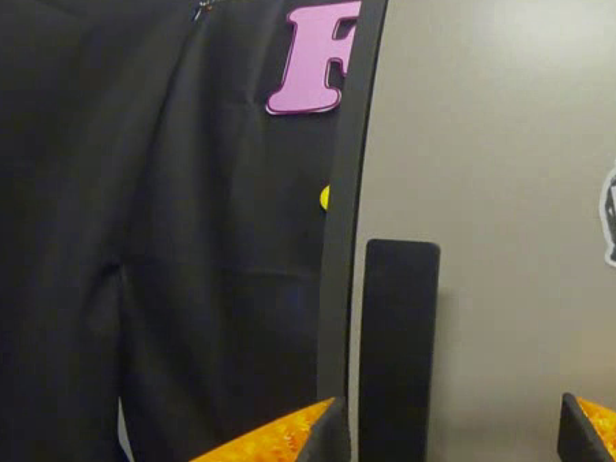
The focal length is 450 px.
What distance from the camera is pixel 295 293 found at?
33.43 inches

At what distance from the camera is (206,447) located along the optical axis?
882 millimetres

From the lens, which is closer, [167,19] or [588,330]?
[588,330]

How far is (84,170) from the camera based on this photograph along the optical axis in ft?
3.460

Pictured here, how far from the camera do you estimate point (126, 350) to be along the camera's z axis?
95.6 centimetres

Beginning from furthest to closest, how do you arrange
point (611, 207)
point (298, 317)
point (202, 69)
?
point (202, 69), point (298, 317), point (611, 207)

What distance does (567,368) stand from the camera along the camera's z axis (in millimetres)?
161

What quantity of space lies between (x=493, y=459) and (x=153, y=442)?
99.7 centimetres

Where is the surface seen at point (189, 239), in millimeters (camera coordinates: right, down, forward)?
(-269, 23, 956)

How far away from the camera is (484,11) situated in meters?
0.201

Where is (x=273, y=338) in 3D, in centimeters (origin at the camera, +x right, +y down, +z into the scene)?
(-7.8, 23.9, 85.7)

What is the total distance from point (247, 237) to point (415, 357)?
0.764 meters

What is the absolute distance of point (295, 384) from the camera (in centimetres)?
83.9

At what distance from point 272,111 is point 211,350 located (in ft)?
1.968

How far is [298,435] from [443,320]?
101 millimetres

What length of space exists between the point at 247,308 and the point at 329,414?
75.7 centimetres

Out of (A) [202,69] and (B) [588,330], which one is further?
(A) [202,69]

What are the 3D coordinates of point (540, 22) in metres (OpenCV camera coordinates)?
(0.113, -0.128, 0.182)

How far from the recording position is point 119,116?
1.074 metres

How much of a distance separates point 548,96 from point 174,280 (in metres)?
0.900

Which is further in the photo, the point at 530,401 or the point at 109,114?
the point at 109,114

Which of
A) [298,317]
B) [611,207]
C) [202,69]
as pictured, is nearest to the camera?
[611,207]

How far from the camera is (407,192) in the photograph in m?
0.213
